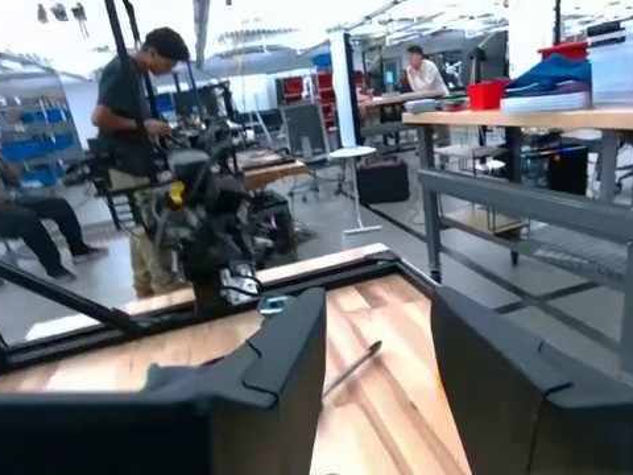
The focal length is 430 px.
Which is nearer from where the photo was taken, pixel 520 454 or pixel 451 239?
pixel 520 454

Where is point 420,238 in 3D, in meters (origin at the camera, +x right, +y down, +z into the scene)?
(0.828, 0.004, 3.371)

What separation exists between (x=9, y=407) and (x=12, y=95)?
5.98 meters

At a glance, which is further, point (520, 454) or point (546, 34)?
point (546, 34)

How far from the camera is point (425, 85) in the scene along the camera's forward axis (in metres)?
4.91

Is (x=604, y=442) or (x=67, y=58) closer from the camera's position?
(x=604, y=442)

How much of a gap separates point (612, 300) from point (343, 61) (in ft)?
6.59

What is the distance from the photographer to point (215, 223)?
2.024 ft

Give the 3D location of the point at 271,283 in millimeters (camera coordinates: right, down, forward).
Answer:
(-94, 94, 898)

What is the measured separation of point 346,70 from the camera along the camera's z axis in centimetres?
264.1

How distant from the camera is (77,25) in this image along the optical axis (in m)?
4.75

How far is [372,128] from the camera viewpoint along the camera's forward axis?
5.06 metres

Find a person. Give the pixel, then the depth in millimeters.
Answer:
(135,107), 2030 millimeters

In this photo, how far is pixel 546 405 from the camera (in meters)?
0.06

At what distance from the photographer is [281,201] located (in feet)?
9.90

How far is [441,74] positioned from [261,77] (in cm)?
211.0

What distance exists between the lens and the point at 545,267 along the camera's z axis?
8.314ft

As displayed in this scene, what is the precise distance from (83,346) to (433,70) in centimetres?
495.7
